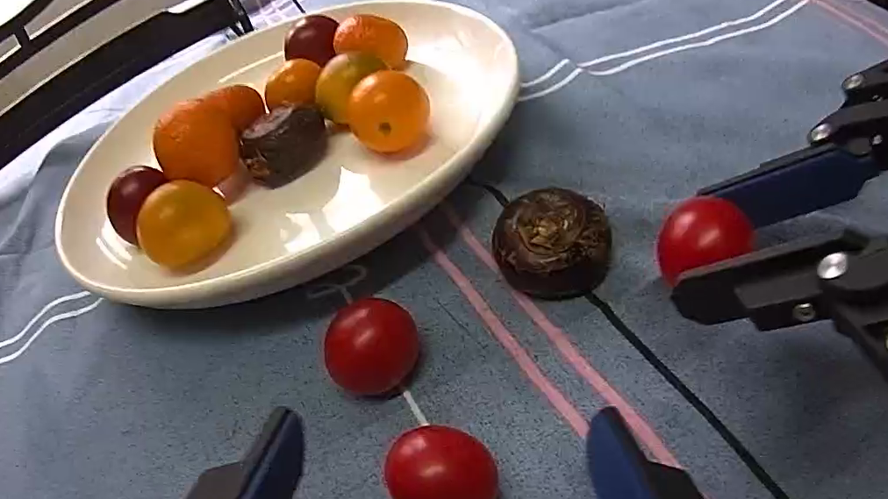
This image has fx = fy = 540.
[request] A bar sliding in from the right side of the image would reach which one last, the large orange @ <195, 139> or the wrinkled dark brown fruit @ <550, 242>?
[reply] the large orange
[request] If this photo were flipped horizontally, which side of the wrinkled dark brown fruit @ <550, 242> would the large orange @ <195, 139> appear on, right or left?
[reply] right
